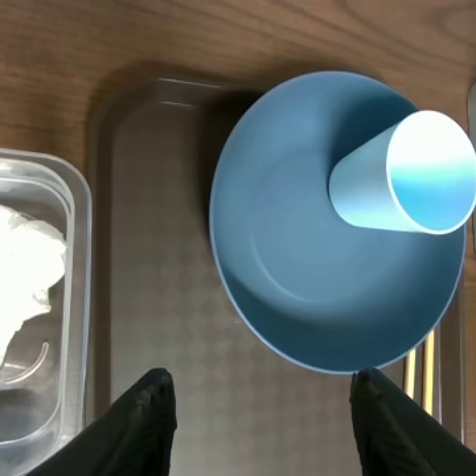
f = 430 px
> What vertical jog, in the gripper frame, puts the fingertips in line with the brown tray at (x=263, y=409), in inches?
6.8 down
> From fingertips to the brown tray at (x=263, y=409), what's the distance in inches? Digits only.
9.0
